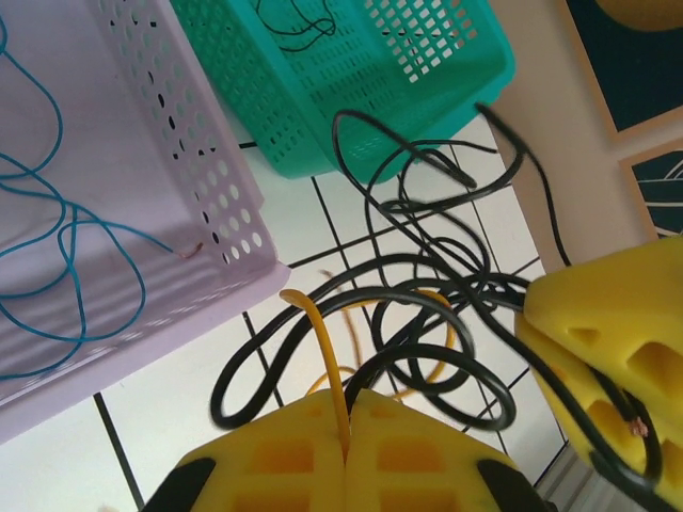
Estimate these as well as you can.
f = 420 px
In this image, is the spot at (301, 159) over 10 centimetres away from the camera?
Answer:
Yes.
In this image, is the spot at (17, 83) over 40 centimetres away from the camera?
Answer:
No.
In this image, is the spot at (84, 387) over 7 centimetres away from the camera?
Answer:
Yes.
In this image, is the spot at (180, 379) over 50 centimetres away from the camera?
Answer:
No.
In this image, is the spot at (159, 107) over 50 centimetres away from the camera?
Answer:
No.
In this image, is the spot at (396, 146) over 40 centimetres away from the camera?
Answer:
No.
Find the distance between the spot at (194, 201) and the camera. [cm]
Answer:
Approx. 27.3 centimetres.
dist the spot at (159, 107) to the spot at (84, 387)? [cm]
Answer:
Approx. 17.3 centimetres.
